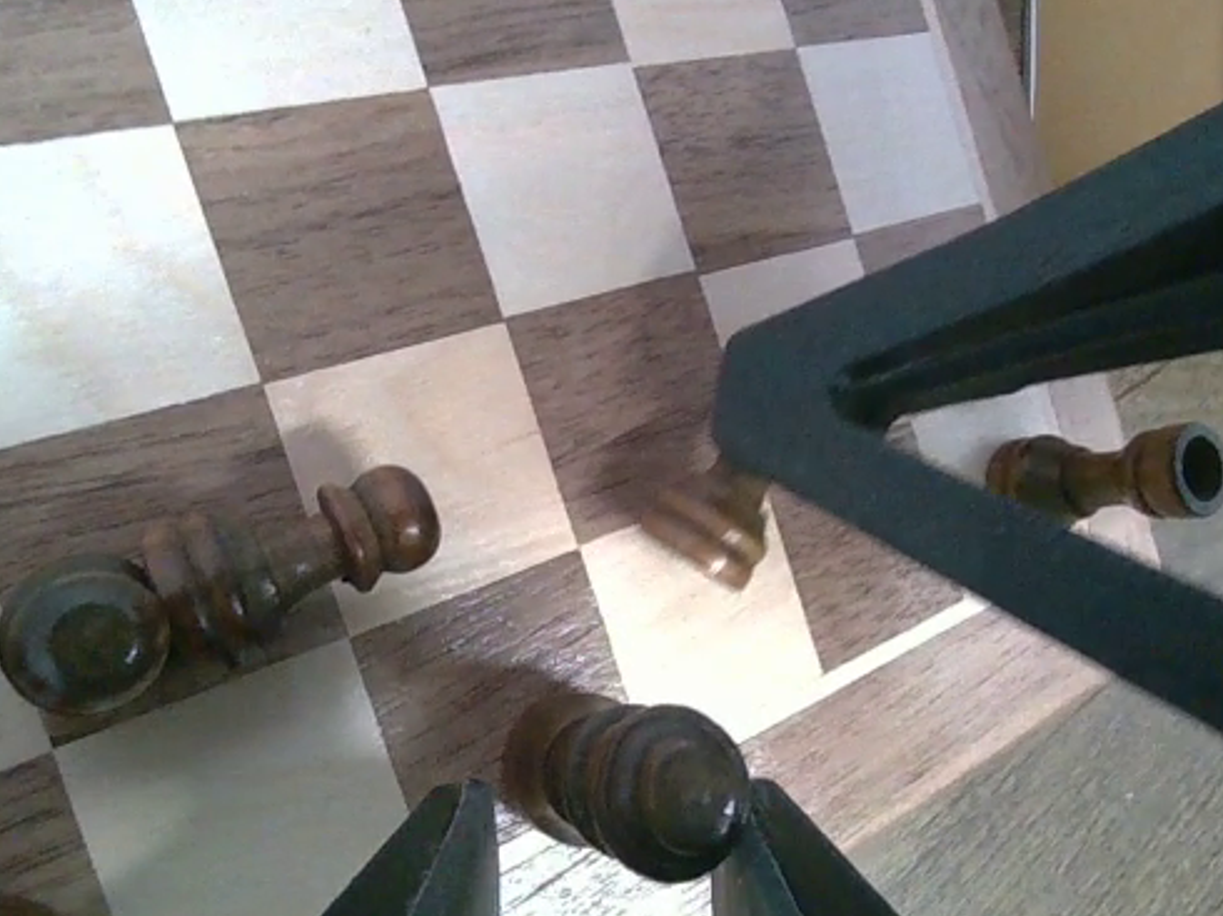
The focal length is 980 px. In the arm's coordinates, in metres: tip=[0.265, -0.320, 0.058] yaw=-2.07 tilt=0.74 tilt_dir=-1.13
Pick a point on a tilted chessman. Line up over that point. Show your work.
Tilted chessman: pixel (655, 779)
Spot straight below the gripper: (607, 838)
Gap right in the image ≈ -0.002 m
Gap up in the image ≈ 0.007 m
Image right, in the arm's axes = (cos(yaw), sin(yaw)) = (cos(-2.07), sin(-2.07)) = (-0.479, -0.878)
Image up, in the arm's axes = (-sin(yaw), cos(yaw)) = (0.878, -0.479)
Move = gap right × image right + gap up × image up = -0.002 × (-0.479, -0.878) + 0.007 × (0.878, -0.479) = (0.007, -0.002) m
Target = tip + move = (0.265, -0.320) + (0.007, -0.002) = (0.272, -0.322) m
Distance to move = √(0.007² + (-0.002)²) = 0.007 m
Lined up already (within 0.02 m)? 0.007 < 0.02, so yes
